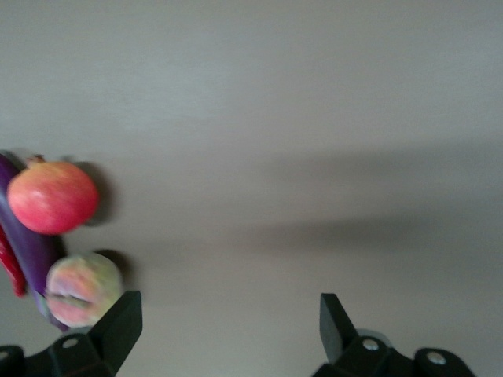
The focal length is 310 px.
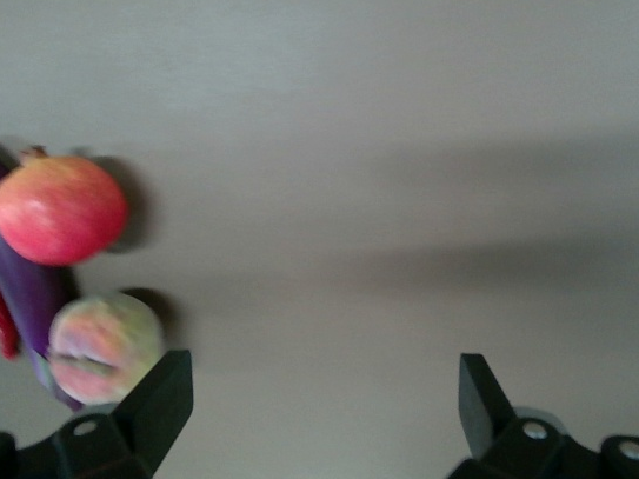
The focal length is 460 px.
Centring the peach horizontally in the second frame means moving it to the right.
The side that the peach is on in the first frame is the left.
